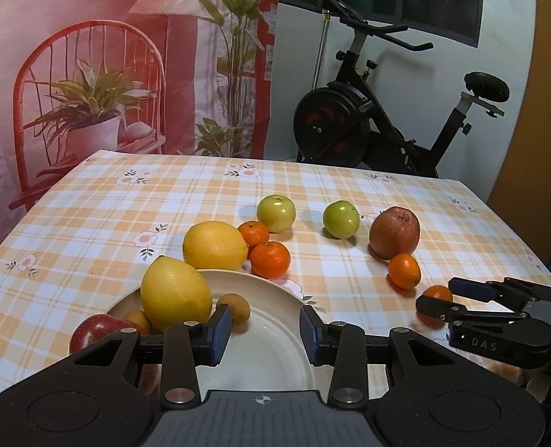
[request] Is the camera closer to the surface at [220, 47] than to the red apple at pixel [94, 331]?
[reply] no
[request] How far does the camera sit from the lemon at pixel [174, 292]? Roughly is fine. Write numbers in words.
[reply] nineteen centimetres
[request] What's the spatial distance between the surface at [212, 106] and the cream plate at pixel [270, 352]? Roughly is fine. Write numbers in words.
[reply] eighty-two centimetres
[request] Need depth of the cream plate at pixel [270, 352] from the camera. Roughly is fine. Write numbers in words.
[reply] twenty-two centimetres
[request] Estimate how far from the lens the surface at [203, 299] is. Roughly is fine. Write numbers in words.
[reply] twenty-one centimetres
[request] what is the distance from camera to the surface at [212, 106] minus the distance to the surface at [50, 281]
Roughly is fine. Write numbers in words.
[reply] sixty-one centimetres
